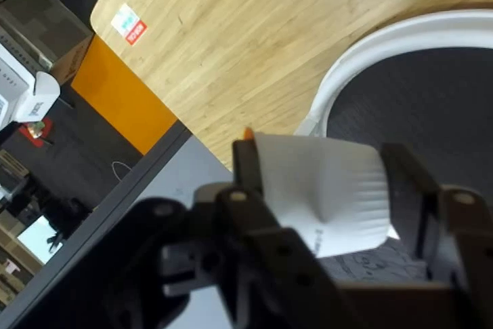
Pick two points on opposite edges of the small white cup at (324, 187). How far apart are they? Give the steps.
True size ≈ 4.0 cm
Edge pixels: (318, 137), (334, 256)
Apparent size = √((334 - 318)² + (256 - 137)²) = 120 px
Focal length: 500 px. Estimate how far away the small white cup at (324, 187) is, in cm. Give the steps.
Distance from the camera = focal length × true size / apparent size = 500 × 4.0 / 120 = 16.7 cm
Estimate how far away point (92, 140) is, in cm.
305.7
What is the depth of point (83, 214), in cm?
392.8
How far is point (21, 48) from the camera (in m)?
2.083
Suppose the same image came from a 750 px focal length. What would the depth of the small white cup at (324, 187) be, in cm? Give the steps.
Distance from the camera = focal length × true size / apparent size = 750 × 4.0 / 120 = 25.0 cm
